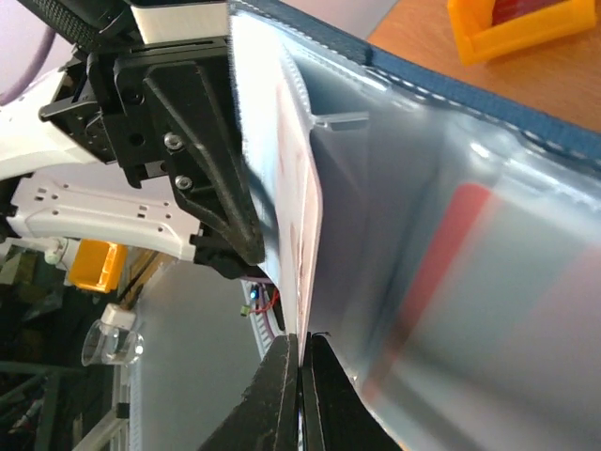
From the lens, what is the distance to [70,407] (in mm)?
3079

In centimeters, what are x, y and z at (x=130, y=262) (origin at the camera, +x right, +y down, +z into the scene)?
(-46.4, 11.1, 102.3)

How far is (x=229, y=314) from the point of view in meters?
0.601

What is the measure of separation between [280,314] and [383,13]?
565 millimetres

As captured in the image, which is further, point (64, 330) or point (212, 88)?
point (64, 330)

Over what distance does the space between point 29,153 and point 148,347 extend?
0.576 metres

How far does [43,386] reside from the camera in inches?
123.92

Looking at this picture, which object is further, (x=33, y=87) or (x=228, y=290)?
(x=228, y=290)

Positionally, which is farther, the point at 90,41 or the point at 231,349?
the point at 231,349

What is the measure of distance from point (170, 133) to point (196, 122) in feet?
0.077

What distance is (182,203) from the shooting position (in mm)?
163

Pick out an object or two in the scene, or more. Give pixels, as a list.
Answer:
- pale credit card (300, 221)
- red card (441, 254)

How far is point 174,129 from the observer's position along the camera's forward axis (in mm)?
135

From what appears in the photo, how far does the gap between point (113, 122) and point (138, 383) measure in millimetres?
722

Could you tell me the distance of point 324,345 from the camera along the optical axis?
3.23 inches

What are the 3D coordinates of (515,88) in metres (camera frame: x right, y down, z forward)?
(0.229, -0.141, 0.385)

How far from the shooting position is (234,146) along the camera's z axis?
0.422 ft

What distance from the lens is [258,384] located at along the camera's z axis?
2.57 inches
